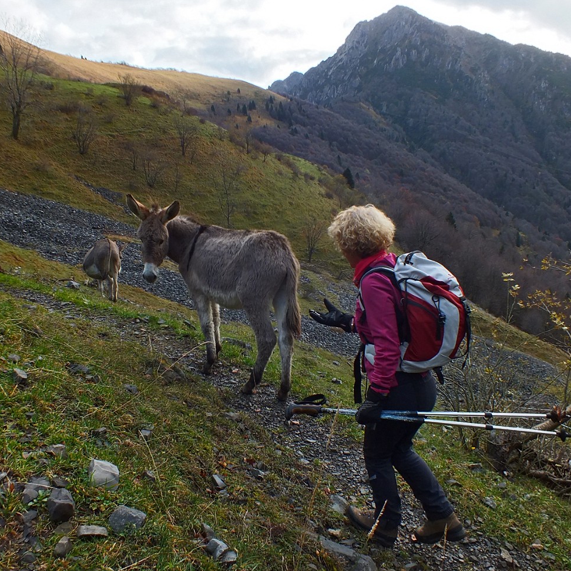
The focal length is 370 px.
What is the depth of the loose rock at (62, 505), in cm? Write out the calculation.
Opposite edges: (60, 487), (60, 521)
Real span ≈ 23.6 cm
Span in the image = 521 - 487 = 34 px
Depth = focal length * real span / span in the image = 370 * 23.6 / 34 = 256.8 cm
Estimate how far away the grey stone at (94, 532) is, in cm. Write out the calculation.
Opposite edges: (76, 531), (107, 531)
Real span ≈ 21.5 cm
Span in the image = 107 - 76 = 31 px
Depth = focal length * real span / span in the image = 370 * 21.5 / 31 = 256.6 cm
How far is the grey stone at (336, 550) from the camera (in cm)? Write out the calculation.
Opposite edges: (319, 541), (357, 557)
Real span ≈ 38.5 cm
Span in the image = sqrt((357 - 319)^2 + (557 - 541)^2) = 41 px
Depth = focal length * real span / span in the image = 370 * 38.5 / 41 = 347.4 cm
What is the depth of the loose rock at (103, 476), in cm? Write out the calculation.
Opposite edges: (106, 461), (106, 489)
Real span ≈ 22.8 cm
Span in the image = 489 - 461 = 28 px
Depth = focal length * real span / span in the image = 370 * 22.8 / 28 = 301.3 cm
